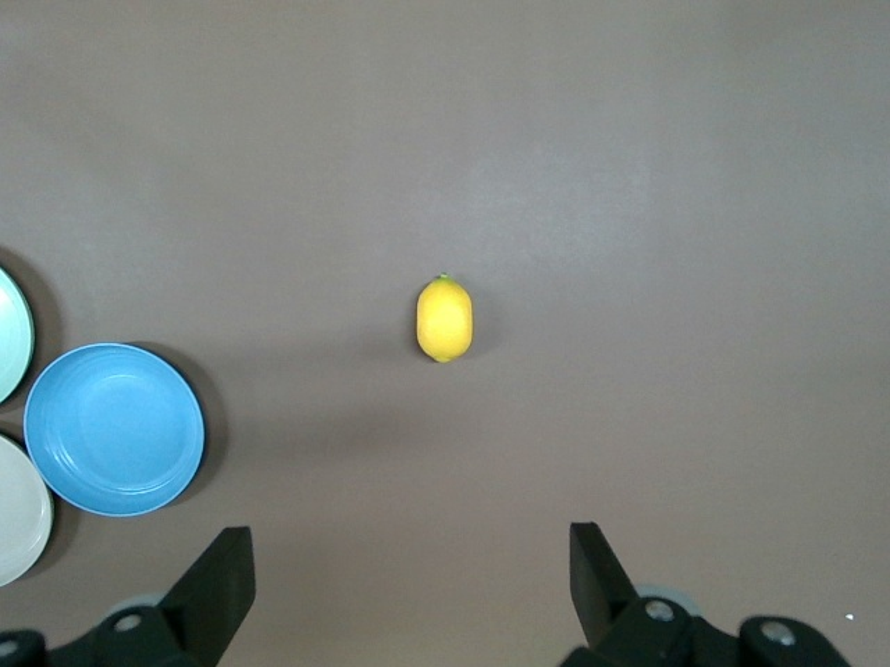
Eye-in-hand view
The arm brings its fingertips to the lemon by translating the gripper 9 millimetres right, 50 millimetres up and 374 millimetres forward.
